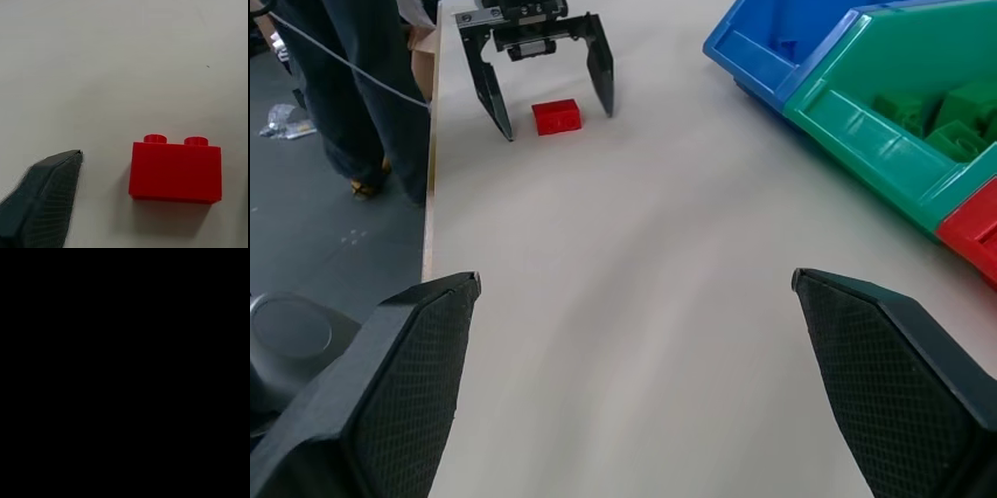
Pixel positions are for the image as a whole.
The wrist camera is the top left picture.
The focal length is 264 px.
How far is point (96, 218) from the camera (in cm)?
9.7
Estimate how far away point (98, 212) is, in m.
0.098
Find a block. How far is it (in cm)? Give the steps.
Position in the image: (177, 172)
Edges: (130, 166), (221, 172)
Apparent size = sqrt((221 - 130)^2 + (172 - 166)^2) = 91 px
Physical size ≈ 2.9 cm
Distance = focal length * physical size / apparent size = 264 * 2.9 / 91 = 8.4 cm
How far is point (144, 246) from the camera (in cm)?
9.4
